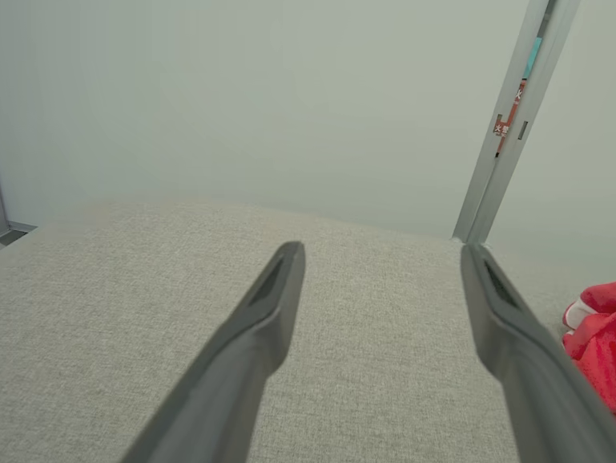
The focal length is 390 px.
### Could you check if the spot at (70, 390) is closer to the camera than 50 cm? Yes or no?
yes

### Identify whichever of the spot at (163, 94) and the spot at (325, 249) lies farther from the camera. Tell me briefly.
That's the spot at (163, 94).

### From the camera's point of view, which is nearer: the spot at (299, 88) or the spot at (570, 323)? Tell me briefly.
The spot at (570, 323) is in front.

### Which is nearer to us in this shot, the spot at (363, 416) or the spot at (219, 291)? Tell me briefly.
Closer: the spot at (363, 416)

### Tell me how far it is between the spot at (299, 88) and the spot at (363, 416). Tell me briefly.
It comes to 60.7 cm.

